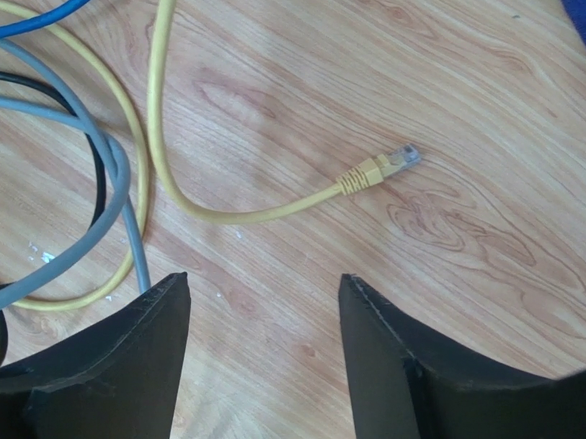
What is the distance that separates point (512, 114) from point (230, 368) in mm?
216

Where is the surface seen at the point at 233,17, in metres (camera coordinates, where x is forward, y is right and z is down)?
(0.253, -0.033, -0.110)

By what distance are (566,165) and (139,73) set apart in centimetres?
23.5

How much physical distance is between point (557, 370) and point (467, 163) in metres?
0.126

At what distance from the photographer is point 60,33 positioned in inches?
10.46

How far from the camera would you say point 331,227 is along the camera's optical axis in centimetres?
26.5

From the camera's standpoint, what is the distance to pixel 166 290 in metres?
0.124

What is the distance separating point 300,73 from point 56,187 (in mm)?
166

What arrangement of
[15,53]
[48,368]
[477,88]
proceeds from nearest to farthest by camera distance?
[48,368] → [477,88] → [15,53]

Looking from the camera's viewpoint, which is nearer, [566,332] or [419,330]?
[419,330]

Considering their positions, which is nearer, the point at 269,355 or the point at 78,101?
the point at 78,101

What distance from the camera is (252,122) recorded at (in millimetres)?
261

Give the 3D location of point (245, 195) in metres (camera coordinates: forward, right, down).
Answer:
(0.269, -0.028, -0.014)

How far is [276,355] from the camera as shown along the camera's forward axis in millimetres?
283

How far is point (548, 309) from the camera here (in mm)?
257

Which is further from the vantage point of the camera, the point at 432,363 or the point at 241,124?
the point at 241,124

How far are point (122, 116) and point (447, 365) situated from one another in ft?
0.806

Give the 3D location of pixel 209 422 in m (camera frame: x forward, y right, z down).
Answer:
(0.297, -0.055, 0.133)

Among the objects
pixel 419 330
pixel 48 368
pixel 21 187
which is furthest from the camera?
pixel 21 187

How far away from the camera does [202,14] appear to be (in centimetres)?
25.5

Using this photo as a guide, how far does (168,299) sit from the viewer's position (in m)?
0.119

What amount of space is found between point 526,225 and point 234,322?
172 millimetres

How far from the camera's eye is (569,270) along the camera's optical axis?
0.252 metres
